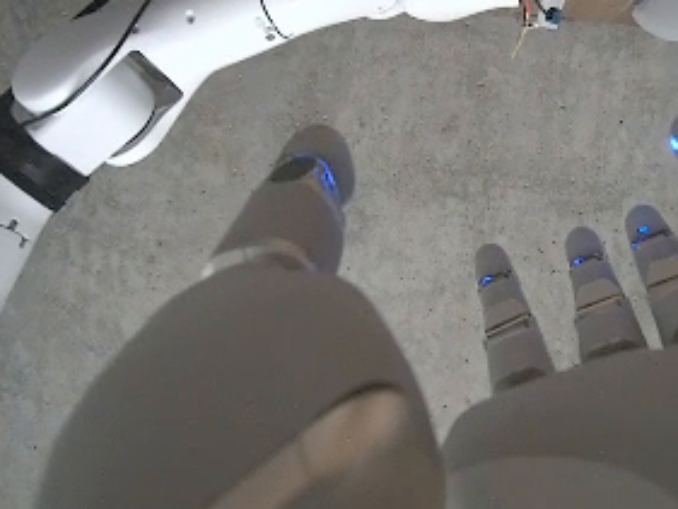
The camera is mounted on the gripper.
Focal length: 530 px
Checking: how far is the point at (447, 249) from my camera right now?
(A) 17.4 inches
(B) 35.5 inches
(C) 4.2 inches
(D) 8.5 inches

(B)

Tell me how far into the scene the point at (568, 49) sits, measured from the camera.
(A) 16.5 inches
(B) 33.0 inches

(B)

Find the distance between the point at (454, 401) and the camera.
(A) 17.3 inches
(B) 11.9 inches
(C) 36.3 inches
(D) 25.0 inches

(C)

